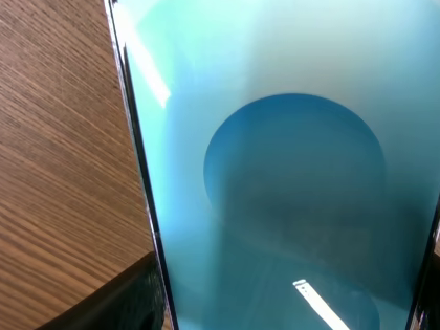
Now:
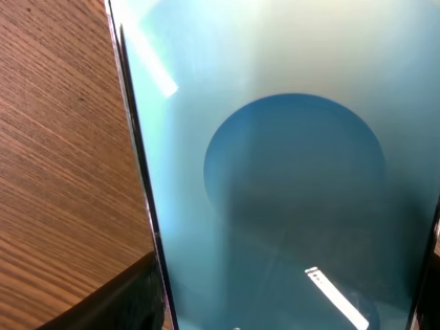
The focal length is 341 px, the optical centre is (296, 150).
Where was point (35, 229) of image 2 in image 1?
[61, 214]
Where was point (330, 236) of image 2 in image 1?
moved
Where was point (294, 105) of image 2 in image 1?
moved
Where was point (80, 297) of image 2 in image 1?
[102, 280]
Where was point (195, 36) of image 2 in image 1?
moved
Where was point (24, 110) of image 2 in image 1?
[58, 96]
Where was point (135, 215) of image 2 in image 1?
hidden
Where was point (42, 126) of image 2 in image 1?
[74, 112]
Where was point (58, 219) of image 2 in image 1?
[85, 205]
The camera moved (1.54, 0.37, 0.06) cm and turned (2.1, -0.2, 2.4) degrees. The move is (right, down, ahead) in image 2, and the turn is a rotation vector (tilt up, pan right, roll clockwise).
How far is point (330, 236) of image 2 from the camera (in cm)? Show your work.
In image 1: it moved, so can't triangulate
Depth by eye ≈ 8.2 cm
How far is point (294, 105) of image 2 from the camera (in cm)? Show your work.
In image 1: it moved, so can't triangulate
Depth by eye ≈ 6.9 cm
